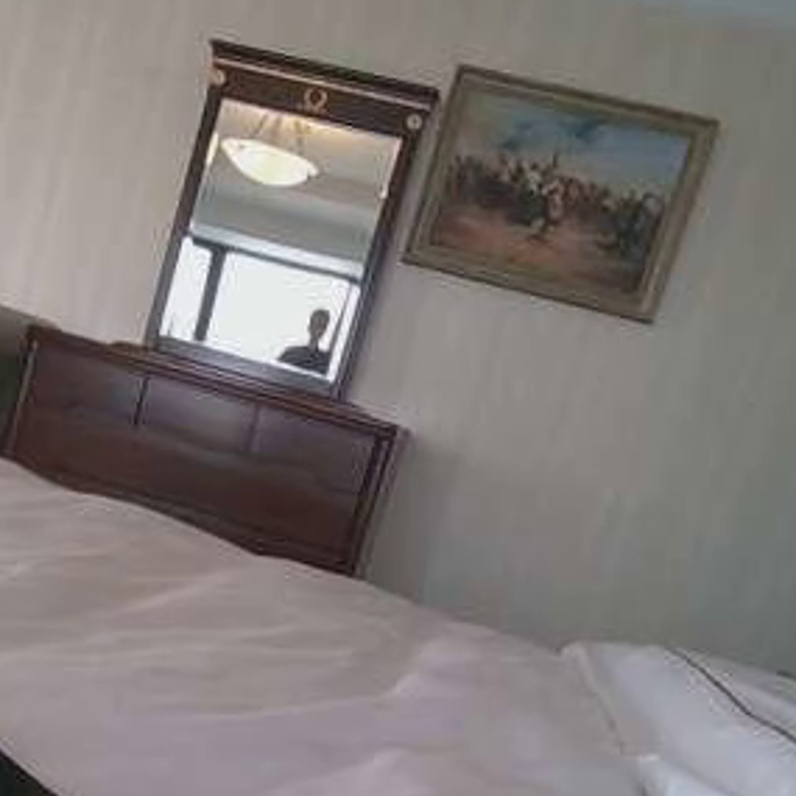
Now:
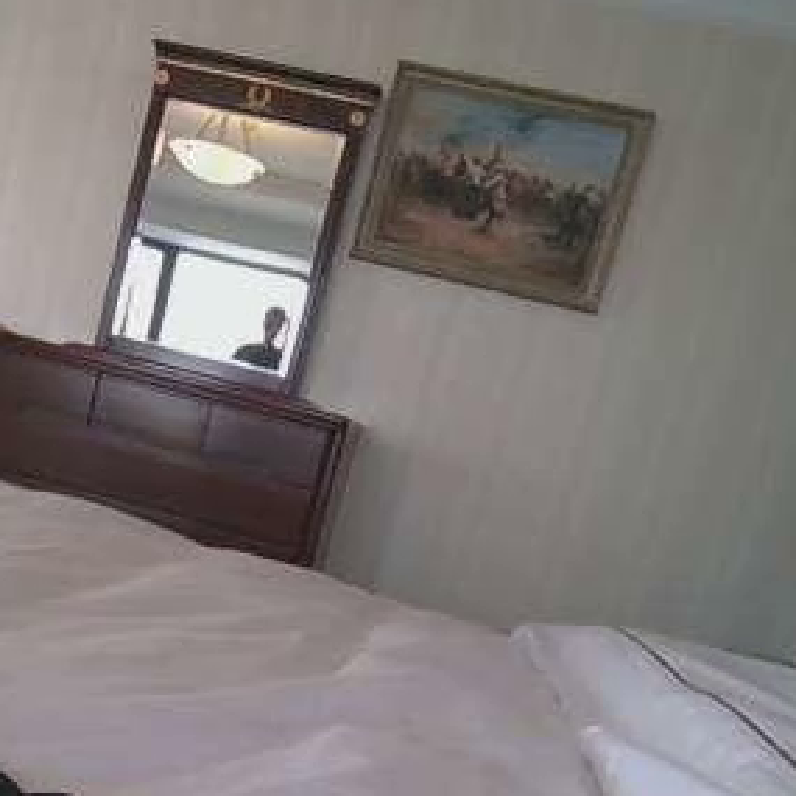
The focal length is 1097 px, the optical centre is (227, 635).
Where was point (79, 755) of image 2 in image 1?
[134, 778]
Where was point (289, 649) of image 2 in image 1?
[339, 666]
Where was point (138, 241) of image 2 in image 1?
[188, 241]
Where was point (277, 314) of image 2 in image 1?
[322, 316]
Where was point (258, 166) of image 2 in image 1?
[310, 167]
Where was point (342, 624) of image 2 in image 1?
[391, 639]
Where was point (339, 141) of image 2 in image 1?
[395, 144]
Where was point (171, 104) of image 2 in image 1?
[226, 105]
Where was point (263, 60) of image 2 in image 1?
[321, 62]
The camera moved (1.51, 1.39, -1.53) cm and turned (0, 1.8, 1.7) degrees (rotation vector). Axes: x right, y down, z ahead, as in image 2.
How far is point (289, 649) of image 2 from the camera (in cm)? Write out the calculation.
Same point in image 1: (339, 666)
Lens distortion: small
With the camera's turn undone = (339, 666) rotated by (0, -1.8, -1.7) degrees = (305, 663)
Disparity in x = 305 − 289 = 16 px
Pixels from centre = 305 − 227 = 78 px
Depth = (focal length × move right − pixels from centre × move ahead) / disparity = (1097 × 1.51 − 78 × (-1.53)) / 16 = (1656.47 − (-119.34)) / 16 = 1775.81 / 16 = 111.0 cm
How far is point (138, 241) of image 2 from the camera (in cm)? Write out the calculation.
Same point in image 1: (188, 241)
Lens distortion: small
With the camera's turn undone = (188, 241) rotated by (0, -1.8, -1.7) degrees = (142, 242)
Disparity in x = 142 − 138 = 4 px, too small to triangulate
Depth by eye ≈ 363.1 cm
